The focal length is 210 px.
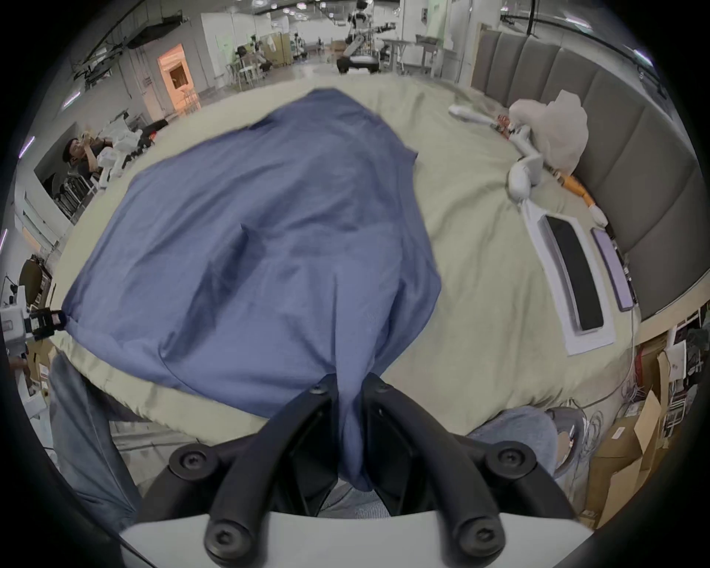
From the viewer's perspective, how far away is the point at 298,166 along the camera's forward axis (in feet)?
0.823

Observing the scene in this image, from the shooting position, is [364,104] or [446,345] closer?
[446,345]

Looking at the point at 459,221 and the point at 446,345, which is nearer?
the point at 446,345

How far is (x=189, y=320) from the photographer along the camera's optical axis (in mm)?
157

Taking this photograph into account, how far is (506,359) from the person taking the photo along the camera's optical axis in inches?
5.69

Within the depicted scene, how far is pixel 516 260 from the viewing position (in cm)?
18.5

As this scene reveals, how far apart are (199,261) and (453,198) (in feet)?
0.983

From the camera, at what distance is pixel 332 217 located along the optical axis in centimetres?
20.9

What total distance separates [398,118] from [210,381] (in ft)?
1.622

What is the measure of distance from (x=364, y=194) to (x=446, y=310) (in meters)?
0.152

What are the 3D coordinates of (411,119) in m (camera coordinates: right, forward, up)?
(0.112, 0.323, 0.327)

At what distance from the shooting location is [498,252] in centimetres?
19.0

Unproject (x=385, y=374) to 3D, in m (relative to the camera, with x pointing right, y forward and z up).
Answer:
(0.022, 0.146, -0.067)

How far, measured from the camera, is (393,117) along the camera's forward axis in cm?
32.5

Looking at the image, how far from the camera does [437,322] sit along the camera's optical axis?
0.529 ft

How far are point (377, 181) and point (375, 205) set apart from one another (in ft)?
0.141

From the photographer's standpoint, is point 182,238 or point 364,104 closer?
point 182,238

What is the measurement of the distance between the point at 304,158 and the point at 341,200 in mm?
111

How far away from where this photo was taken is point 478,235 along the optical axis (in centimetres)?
19.8

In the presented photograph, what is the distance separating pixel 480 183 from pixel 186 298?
38.4 cm

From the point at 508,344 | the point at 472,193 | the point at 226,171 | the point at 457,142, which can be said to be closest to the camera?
the point at 508,344

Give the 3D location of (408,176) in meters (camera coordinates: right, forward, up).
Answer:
(0.066, 0.238, 0.136)

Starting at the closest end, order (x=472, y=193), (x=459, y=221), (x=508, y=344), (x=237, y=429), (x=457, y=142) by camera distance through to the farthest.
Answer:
1. (x=237, y=429)
2. (x=508, y=344)
3. (x=459, y=221)
4. (x=472, y=193)
5. (x=457, y=142)
